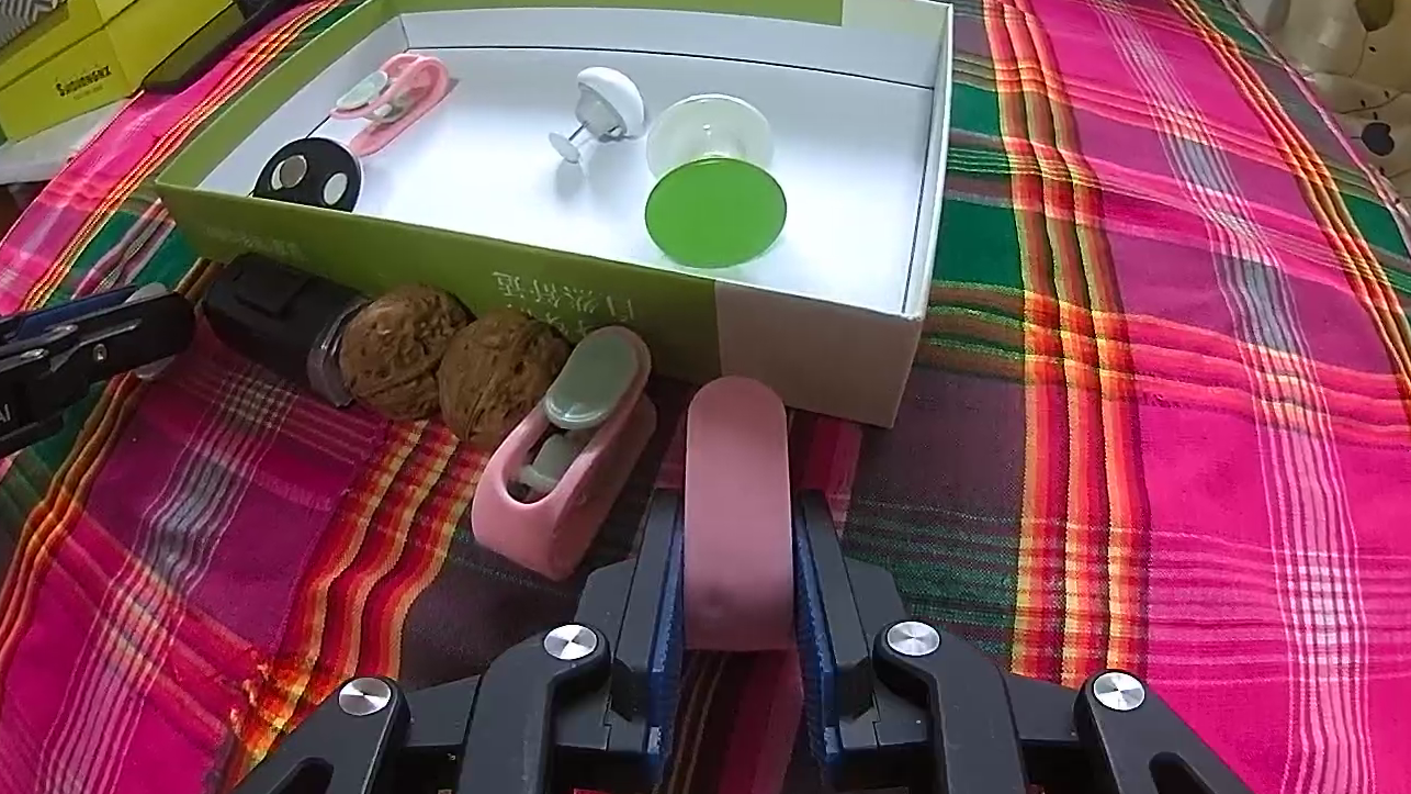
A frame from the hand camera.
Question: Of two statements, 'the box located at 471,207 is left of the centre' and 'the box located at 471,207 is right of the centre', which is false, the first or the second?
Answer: the second

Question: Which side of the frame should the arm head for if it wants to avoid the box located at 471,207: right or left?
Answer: right

